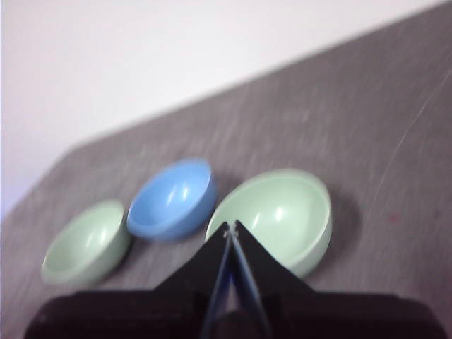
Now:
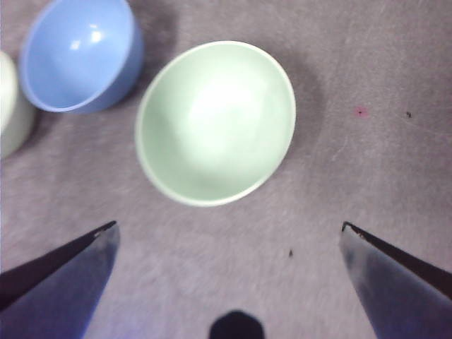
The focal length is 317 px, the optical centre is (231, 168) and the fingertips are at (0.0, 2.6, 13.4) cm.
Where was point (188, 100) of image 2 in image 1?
[248, 221]
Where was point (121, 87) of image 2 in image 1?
[196, 218]
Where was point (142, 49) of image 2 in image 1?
[214, 198]
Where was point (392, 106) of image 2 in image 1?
[419, 211]
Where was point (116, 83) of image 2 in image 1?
[193, 212]
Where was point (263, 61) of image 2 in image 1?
[305, 185]
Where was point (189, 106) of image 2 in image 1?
[250, 222]
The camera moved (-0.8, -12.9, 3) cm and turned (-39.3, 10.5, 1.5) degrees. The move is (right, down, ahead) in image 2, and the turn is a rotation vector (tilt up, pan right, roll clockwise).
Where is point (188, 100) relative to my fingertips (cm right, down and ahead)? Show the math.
Same point in image 1: (248, 221)
Lens distortion: small
Without the rotation = (248, 221) rotated by (39.3, -10.5, -1.5) degrees = (184, -15)
Shift in y = -15 − 100 = -115 px
Pixels from centre = -15 − 168 = -183 px
Depth = (focal length × move down − pixels from centre × move ahead) ÷ shift = (317 × (-12.9) − (-183) × 3) ÷ (-115) = (-4089.3 − (-549)) ÷ (-115) = -3540.3 ÷ (-115) = 30.8 cm
Right of the camera = (x − centre x) × depth ÷ focal length = (188 − 231) × 30.8 ÷ 317 = -4.2 cm
Down from the camera = (y − centre y) × depth ÷ focal length = (100 − 168) × 30.8 ÷ 317 = -6.6 cm
From the fingertips = (right, down, depth) − fingertips = (-4.2, -6.6, 30.8) − (0.0, 2.6, 13.4) = (-4.2, -9.2, 17.4) cm
Between the fingers? no
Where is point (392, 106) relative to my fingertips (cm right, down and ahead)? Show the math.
Same point in image 1: (419, 211)
Lens distortion: small
Without the rotation = (419, 211) rotated by (39.3, -10.5, -1.5) degrees = (367, -25)
Shift in y = -25 − 106 = -131 px
Pixels from centre = -25 − 168 = -193 px
Depth = (focal length × move down − pixels from centre × move ahead) ÷ shift = (317 × (-12.9) − (-193) × 3) ÷ (-131) = (-4089.3 − (-579)) ÷ (-131) = -3510.3 ÷ (-131) = 26.8 cm
Right of the camera ≈ 13.4 cm
Down from the camera ≈ -5.2 cm
From the fingertips = (right, down, depth) − fingertips = (13.4, -5.2, 26.8) − (0.0, 2.6, 13.4) = (13.4, -7.8, 13.4) cm
Between the fingers? no
